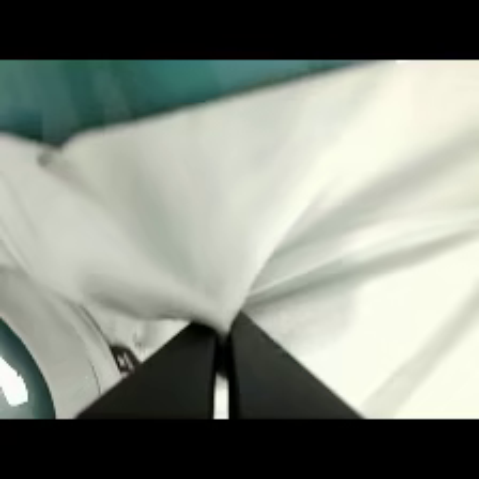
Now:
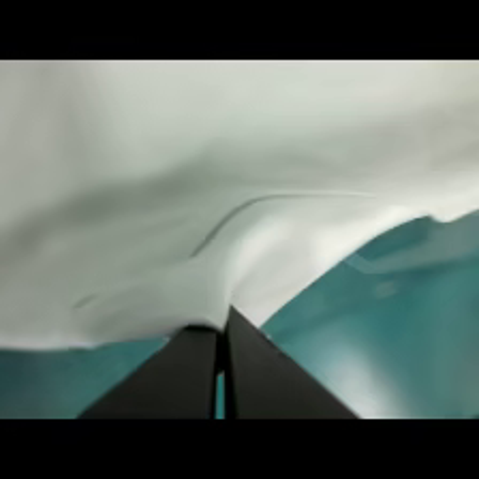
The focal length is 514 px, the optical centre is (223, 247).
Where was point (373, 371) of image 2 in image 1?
out of view
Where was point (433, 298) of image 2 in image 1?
out of view
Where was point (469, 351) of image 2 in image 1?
out of view
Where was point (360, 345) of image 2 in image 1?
out of view
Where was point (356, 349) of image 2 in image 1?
out of view
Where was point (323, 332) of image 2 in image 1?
out of view
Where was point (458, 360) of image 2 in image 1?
out of view
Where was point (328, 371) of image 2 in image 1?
out of view
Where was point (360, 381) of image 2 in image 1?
out of view
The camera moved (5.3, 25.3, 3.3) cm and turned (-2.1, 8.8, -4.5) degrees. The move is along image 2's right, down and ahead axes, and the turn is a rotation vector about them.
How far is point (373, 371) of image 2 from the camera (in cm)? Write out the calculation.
In image 1: out of view, so can't triangulate
Depth ≈ 46.7 cm
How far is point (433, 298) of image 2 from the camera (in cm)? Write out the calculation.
In image 1: out of view, so can't triangulate
Depth ≈ 49.0 cm
